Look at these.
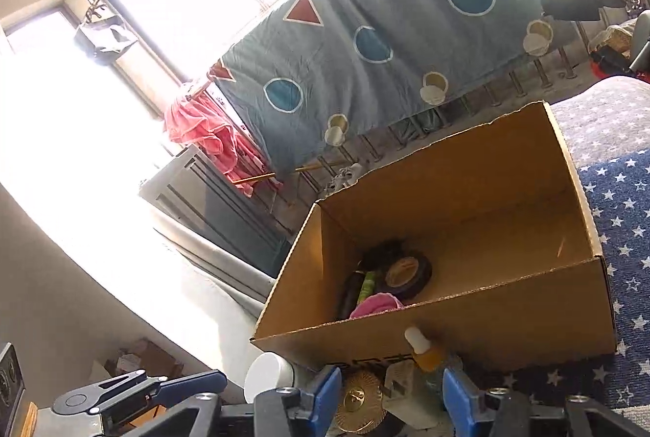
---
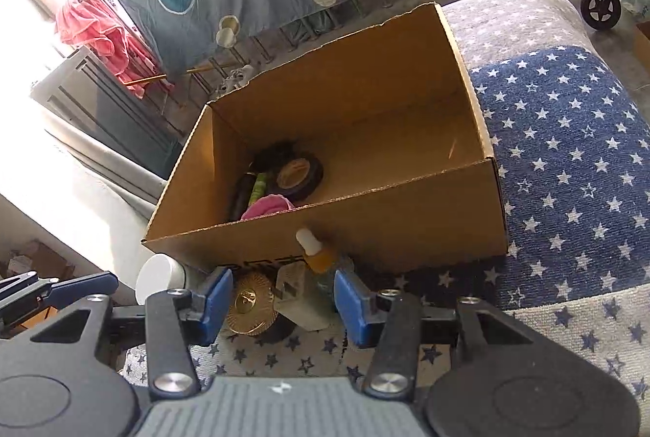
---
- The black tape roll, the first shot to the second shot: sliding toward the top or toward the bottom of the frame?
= toward the top
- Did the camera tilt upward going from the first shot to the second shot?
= no
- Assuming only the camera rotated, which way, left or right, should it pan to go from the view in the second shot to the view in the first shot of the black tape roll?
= left
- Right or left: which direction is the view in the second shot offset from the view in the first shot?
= right
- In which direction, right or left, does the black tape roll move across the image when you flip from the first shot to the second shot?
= left
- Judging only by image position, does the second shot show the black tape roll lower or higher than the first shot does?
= higher
